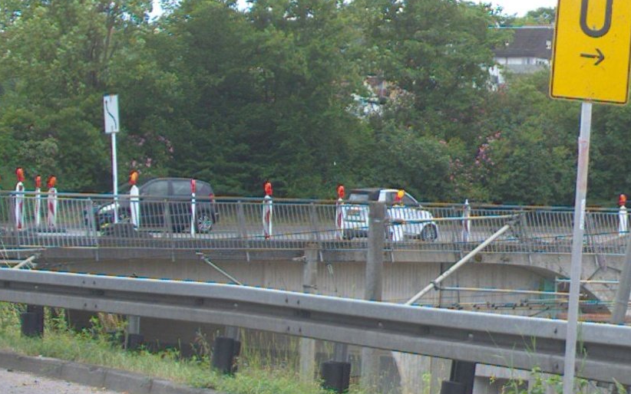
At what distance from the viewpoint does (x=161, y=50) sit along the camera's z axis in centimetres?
8006

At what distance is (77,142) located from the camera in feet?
258

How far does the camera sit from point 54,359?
21.6 metres

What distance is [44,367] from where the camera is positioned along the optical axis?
21.7 m

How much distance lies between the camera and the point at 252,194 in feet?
252

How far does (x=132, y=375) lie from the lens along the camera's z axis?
1996 centimetres

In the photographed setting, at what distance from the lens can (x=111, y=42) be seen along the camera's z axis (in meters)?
80.4

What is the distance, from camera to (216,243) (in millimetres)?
62634
